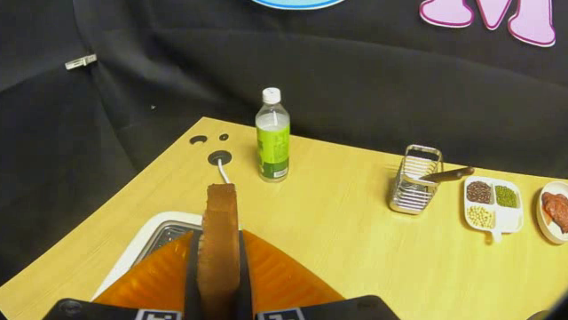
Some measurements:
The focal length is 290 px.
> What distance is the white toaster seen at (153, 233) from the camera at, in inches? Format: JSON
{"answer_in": 12.0}
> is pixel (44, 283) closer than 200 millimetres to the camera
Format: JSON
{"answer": false}
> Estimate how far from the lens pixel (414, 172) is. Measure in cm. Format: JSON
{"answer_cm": 50.4}
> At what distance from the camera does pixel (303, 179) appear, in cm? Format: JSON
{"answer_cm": 61.8}
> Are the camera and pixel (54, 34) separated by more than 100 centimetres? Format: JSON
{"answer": false}
